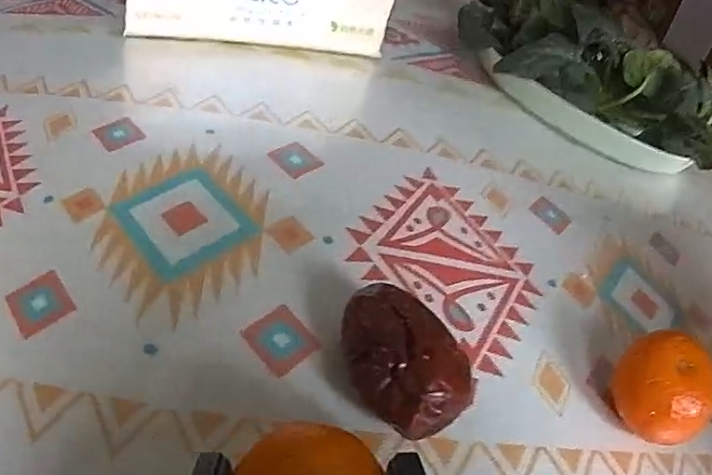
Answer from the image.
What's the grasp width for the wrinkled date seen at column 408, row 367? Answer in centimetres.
Around 2.7 centimetres, I'd say.

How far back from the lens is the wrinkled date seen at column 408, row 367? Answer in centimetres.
It's 13.2 centimetres away.

